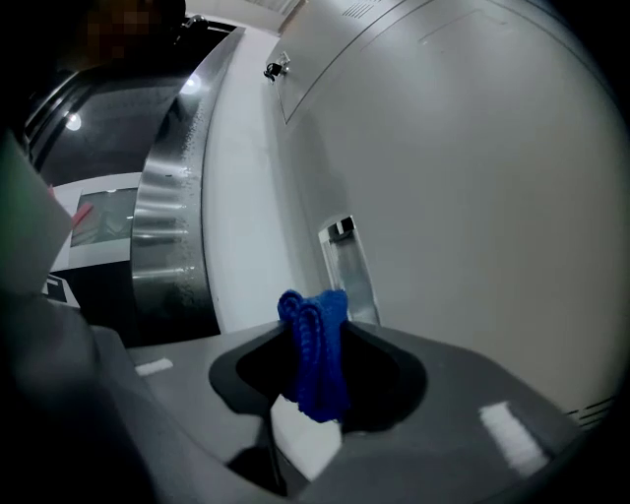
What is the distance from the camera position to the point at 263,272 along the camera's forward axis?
0.589 feet

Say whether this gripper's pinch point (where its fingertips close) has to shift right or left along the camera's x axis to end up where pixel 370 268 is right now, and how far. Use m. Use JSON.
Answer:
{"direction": "right", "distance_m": 0.047}

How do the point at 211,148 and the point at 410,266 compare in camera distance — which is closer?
the point at 410,266

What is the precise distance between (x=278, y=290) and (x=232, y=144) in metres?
0.244

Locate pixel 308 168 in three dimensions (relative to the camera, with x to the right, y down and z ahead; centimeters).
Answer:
(-0.8, -8.8, 15.1)

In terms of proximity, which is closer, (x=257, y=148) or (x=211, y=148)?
(x=211, y=148)

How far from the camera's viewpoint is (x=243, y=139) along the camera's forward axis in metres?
0.208

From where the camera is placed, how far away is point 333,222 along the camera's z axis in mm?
129

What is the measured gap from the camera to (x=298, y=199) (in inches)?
6.67

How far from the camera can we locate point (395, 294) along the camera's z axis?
0.300 ft

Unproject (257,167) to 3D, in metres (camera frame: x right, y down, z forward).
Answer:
(-0.094, -0.131, 0.212)

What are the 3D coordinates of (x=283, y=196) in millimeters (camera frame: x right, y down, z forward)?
(-47, -75, 199)

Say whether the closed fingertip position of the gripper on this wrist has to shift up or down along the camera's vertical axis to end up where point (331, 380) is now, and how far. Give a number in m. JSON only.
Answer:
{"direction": "down", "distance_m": 0.032}

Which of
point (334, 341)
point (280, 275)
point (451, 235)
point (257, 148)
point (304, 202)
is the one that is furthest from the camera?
point (257, 148)

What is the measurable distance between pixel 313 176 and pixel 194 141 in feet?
0.584

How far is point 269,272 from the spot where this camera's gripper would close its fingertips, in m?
0.096

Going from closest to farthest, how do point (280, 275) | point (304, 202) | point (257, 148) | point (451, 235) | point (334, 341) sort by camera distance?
point (451, 235) → point (334, 341) → point (304, 202) → point (280, 275) → point (257, 148)

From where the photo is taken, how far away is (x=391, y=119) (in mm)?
77

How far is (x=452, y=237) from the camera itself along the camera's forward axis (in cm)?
6.3

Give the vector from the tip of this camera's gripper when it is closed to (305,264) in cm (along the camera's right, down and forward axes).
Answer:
(-0.5, -3.6, 6.2)

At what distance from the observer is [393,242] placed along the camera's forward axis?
3.57 inches

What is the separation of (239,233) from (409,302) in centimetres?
19.1

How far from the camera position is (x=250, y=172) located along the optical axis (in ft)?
0.669

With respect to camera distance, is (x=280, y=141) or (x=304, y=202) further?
(x=280, y=141)

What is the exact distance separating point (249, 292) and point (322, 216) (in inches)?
4.77

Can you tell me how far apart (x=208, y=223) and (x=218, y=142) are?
5.73 inches

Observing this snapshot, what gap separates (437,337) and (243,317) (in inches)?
7.09
